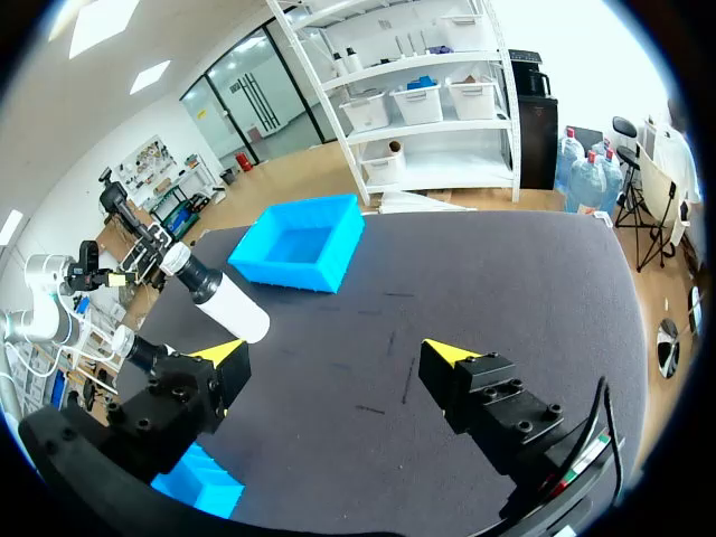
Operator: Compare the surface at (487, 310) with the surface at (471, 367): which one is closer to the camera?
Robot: surface at (471, 367)
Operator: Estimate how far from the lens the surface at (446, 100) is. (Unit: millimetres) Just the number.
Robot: 1194
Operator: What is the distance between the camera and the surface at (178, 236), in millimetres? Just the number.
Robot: 3265
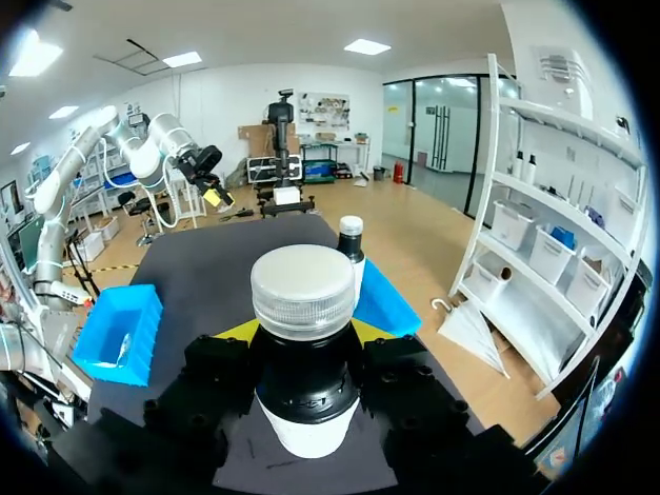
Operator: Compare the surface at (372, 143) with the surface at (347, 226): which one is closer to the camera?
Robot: surface at (347, 226)
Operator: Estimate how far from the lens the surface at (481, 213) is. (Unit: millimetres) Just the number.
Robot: 1198
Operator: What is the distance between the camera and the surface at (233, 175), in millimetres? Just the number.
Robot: 3812
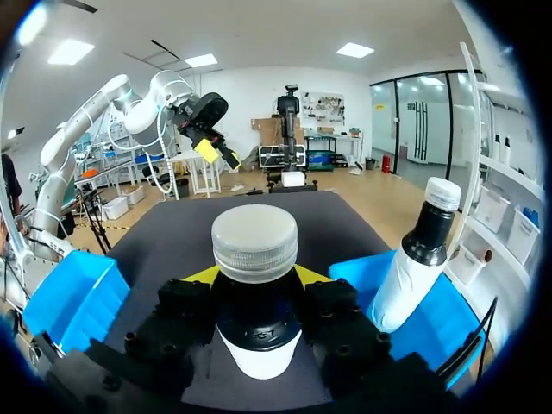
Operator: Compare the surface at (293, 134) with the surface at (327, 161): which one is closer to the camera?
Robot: surface at (293, 134)
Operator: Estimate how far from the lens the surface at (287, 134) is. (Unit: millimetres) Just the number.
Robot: 2359
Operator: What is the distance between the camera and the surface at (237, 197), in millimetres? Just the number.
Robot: 624
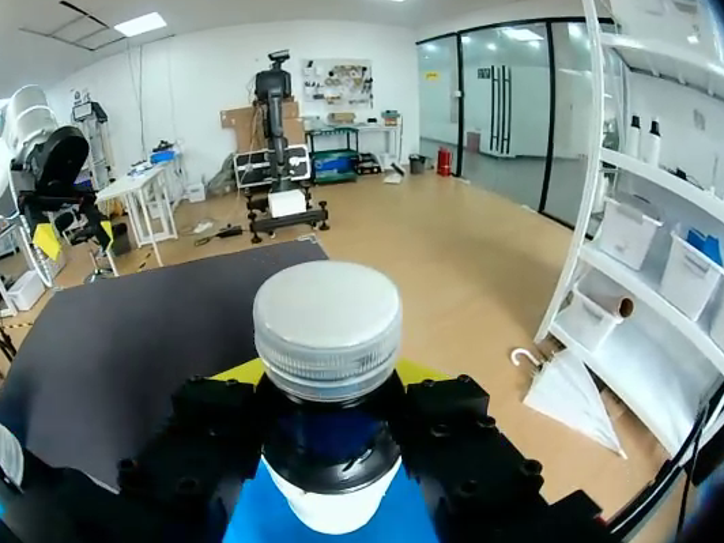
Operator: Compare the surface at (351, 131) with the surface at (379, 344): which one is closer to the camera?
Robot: surface at (379, 344)
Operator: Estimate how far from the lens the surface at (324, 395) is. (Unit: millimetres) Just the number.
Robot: 78
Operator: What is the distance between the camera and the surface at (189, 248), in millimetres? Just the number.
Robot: 2252
